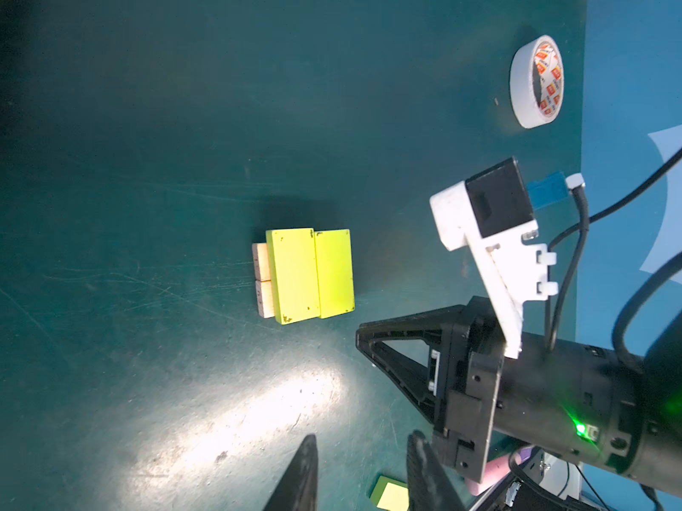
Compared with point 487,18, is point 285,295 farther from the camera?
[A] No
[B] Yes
A
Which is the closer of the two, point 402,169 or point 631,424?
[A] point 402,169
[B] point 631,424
B
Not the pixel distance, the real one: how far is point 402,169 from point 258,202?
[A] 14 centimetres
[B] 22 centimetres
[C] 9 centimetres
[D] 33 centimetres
A
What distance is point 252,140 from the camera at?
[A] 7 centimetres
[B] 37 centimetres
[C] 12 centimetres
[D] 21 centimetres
D
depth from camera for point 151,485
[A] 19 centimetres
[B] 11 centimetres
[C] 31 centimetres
A
